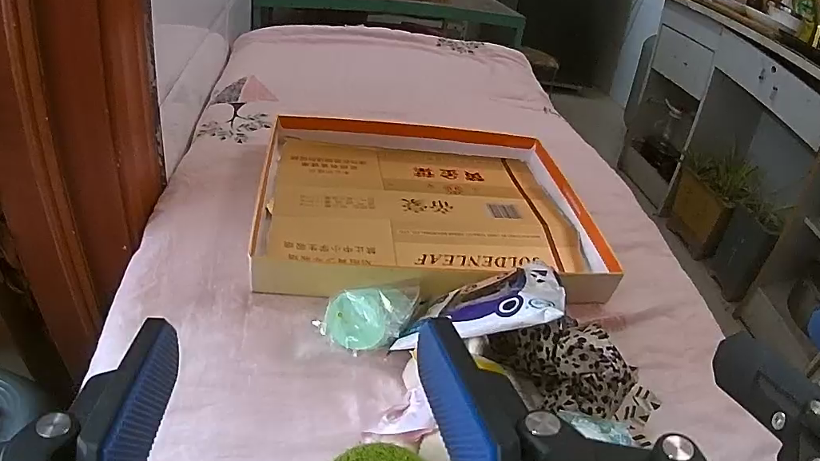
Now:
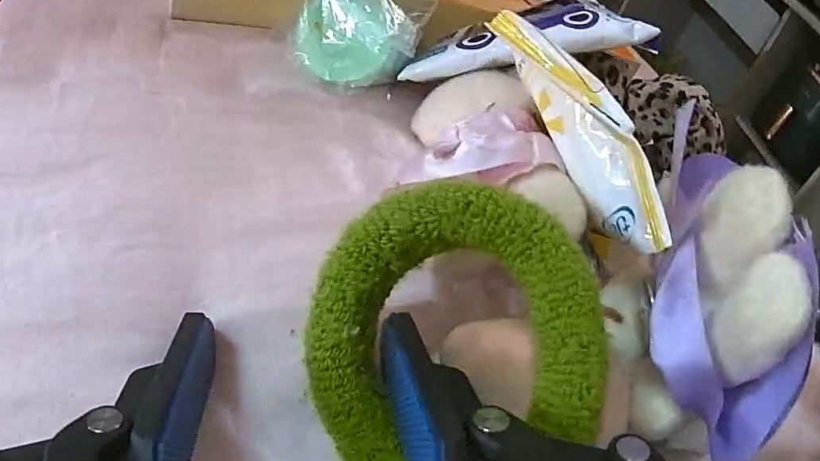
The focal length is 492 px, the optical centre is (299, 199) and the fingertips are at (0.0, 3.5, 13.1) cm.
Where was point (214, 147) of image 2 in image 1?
[272, 398]
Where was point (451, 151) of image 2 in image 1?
[403, 410]
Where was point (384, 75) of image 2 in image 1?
[381, 346]
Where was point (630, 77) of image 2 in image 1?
[561, 332]
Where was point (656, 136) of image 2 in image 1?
[575, 374]
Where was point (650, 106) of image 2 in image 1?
[572, 354]
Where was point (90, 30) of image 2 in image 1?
[199, 301]
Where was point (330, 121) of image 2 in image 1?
[348, 375]
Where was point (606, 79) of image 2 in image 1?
[541, 337]
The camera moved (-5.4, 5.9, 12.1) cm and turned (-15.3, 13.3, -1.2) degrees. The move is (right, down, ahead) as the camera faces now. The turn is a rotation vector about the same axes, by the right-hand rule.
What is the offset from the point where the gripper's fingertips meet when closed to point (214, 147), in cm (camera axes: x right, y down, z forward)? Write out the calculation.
Match in image 1: (272, 398)
Lens distortion: too large to triangulate
Depth: about 16.5 cm
Right of the camera = (x - centre x) * depth / focal length = (214 - 299) * 16.5 / 492 = -2.9 cm
Down from the camera = (y - centre y) * depth / focal length = (147 - 199) * 16.5 / 492 = -1.7 cm
From the fingertips = (right, down, depth) - fingertips = (-2.9, -1.7, 16.5) - (0.0, 3.5, 13.1) = (-2.9, -5.2, 3.4) cm
Between the fingers? no
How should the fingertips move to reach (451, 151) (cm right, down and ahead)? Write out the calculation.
Match in image 1: (403, 410)
Lens distortion: large, but it has little effect on this depth
Without the rotation = (403, 410) rotated by (15.3, -13.3, 1.2) degrees = (281, 265)
Shift in x = 281 - 451 = -170 px
Pixels from centre = 281 - 299 = -18 px
Depth = (focal length * move right - pixels from centre * move ahead) / shift = (492 * (-5.4) - (-18) * 12.1) / (-170) = (-2656.8 - (-217.8)) / (-170) = -2439 / (-170) = 14.3 cm
Right of the camera: about 4.6 cm
Down from the camera: about -1.5 cm
From the fingertips = (right, down, depth) - fingertips = (4.6, -1.5, 14.3) - (0.0, 3.5, 13.1) = (4.6, -5.0, 1.2) cm
Between the fingers? no
